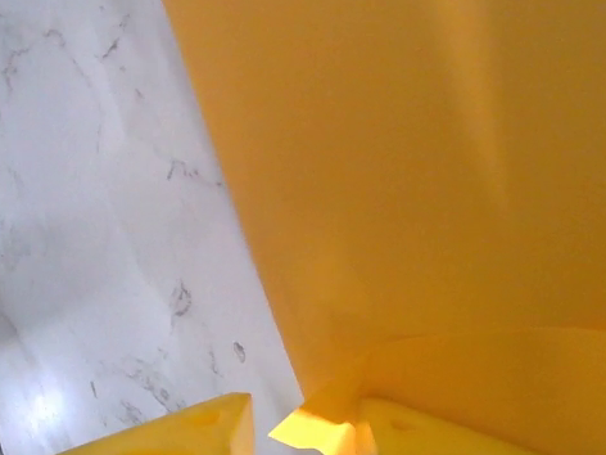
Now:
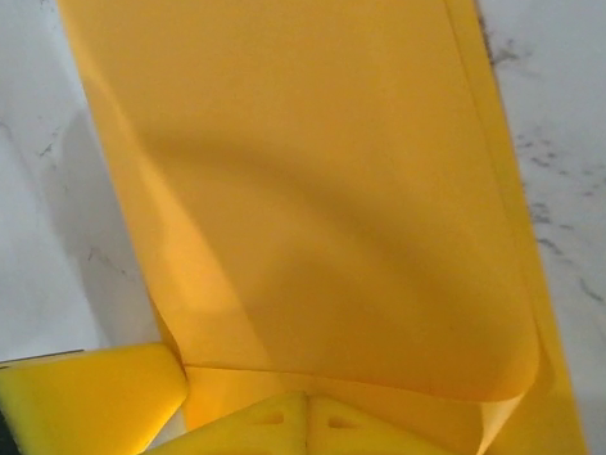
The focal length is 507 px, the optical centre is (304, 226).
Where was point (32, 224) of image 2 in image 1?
[93, 147]
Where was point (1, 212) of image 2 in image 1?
[53, 142]
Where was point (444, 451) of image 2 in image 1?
on the gripper
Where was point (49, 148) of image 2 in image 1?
[116, 43]
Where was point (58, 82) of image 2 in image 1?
out of view
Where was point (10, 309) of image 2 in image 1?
[65, 254]
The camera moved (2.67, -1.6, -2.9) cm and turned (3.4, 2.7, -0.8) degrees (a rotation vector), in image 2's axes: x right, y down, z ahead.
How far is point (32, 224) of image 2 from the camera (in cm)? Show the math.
In image 1: (93, 147)
Lens distortion: small
Without the rotation = (93, 147) rotated by (-3.4, -2.7, 0.8) degrees = (67, 173)
Shift in y = 173 - 224 = -51 px
Pixels from centre = 173 - 226 = -53 px
Depth = (focal length * move down - pixels from centre * move ahead) / shift = (507 * (-1.6) - (-53) * (-2.9)) / (-51) = (-811.2 - 153.7) / (-51) = -964.9 / (-51) = 18.9 cm
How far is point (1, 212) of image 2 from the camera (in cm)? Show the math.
In image 1: (53, 142)
Lens distortion: small
Without the rotation = (53, 142) rotated by (-3.4, -2.7, 0.8) degrees = (26, 167)
Shift in y = 167 - 212 = -45 px
Pixels from centre = 167 - 226 = -59 px
Depth = (focal length * move down - pixels from centre * move ahead) / shift = (507 * (-1.6) - (-59) * (-2.9)) / (-45) = (-811.2 - 171.1) / (-45) = -982.3 / (-45) = 21.8 cm
